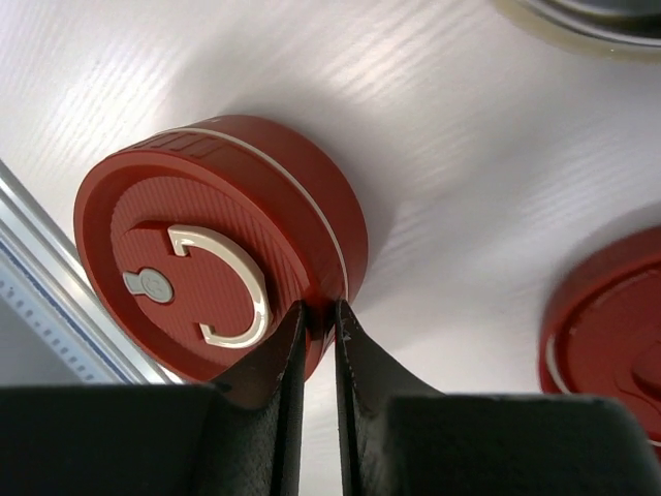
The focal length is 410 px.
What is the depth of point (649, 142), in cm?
13.0
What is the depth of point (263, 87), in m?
0.17
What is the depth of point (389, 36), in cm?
14.4
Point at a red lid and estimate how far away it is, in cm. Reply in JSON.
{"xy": [221, 221], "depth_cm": 14.2}
